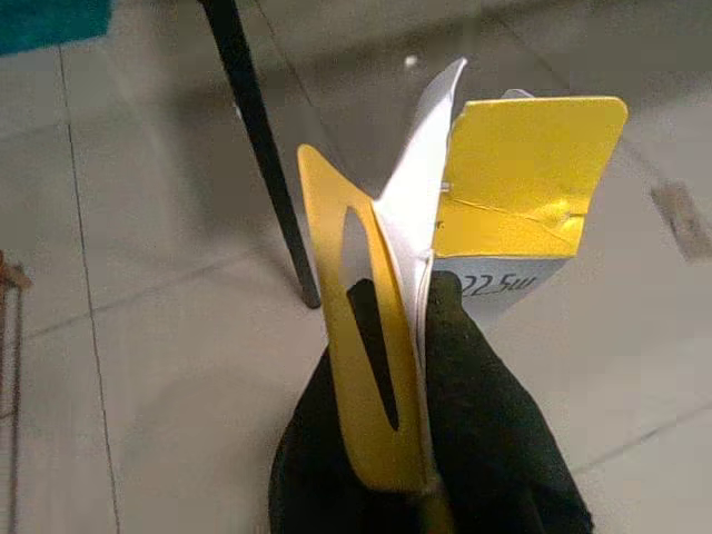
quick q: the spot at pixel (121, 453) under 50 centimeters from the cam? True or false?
False
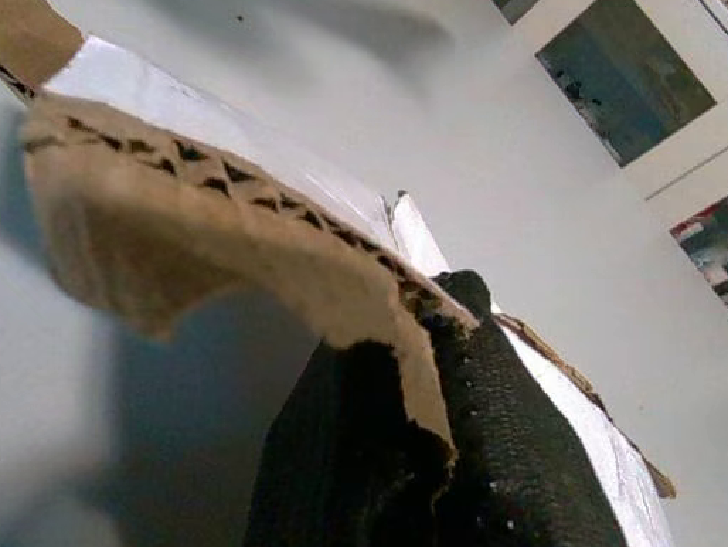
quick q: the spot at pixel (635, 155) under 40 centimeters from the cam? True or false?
False
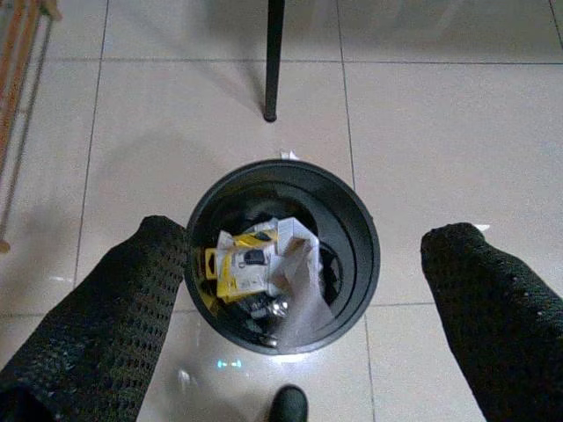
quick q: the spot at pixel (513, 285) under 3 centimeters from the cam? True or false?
False
